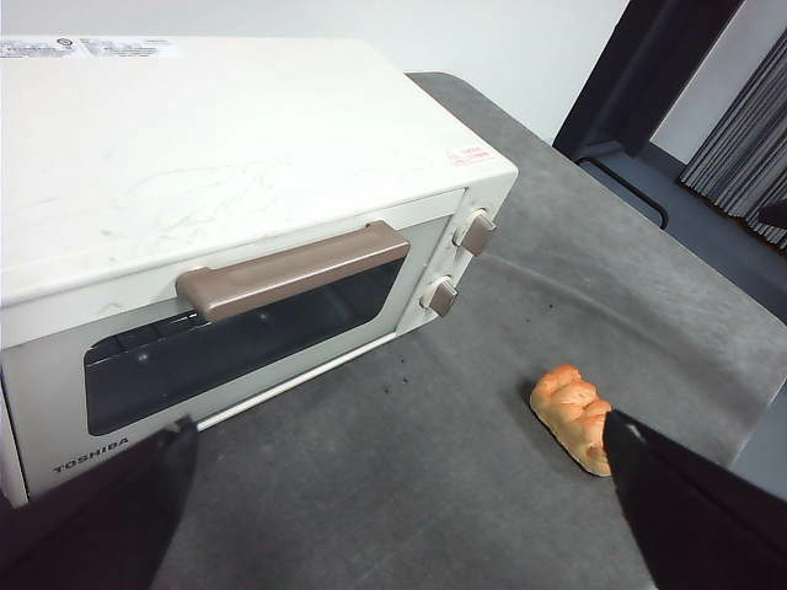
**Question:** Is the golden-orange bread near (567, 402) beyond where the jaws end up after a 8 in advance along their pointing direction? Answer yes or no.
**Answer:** Yes.

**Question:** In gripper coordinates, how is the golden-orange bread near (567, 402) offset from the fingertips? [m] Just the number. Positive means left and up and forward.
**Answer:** (-0.151, -0.202, 0.344)

